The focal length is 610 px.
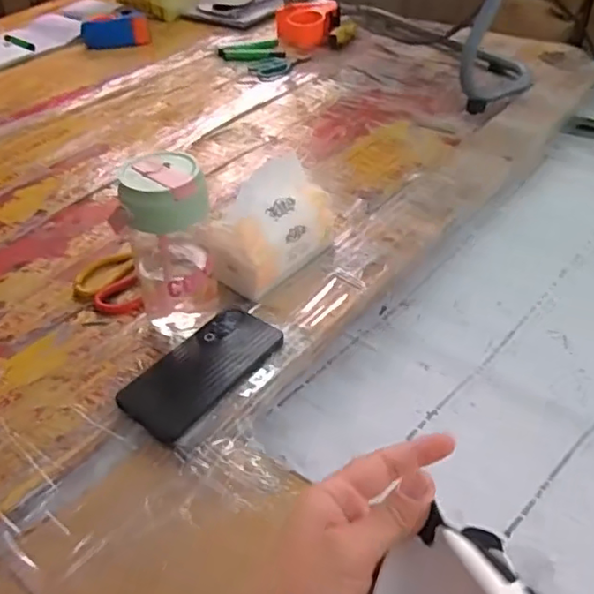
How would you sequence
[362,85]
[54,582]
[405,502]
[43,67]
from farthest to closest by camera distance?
[43,67], [362,85], [54,582], [405,502]

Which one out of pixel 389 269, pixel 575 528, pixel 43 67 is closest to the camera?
pixel 575 528

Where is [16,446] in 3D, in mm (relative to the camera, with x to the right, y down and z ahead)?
(-259, 138, 541)

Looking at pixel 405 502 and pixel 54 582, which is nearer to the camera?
pixel 405 502

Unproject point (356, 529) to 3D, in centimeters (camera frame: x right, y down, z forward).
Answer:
(2.5, 9.9, 25.9)

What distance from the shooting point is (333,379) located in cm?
66.0

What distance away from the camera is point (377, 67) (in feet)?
3.961

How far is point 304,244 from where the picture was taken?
2.306 ft

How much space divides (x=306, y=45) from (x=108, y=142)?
0.530 meters

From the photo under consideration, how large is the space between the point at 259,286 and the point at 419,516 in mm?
443

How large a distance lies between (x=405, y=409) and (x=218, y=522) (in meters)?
0.232

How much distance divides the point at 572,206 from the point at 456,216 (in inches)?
7.42

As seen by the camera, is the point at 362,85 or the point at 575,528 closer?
the point at 575,528

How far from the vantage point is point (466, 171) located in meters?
0.869

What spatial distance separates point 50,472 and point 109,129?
2.223ft

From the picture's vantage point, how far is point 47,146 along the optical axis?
3.270 ft

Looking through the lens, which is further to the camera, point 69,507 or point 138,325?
point 138,325

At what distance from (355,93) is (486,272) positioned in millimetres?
488

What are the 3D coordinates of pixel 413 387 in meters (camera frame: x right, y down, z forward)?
(0.122, 0.097, 0.651)

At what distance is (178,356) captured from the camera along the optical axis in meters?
0.610

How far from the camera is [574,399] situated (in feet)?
2.072

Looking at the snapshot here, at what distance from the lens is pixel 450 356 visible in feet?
2.255

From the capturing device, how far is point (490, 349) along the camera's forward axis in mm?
692
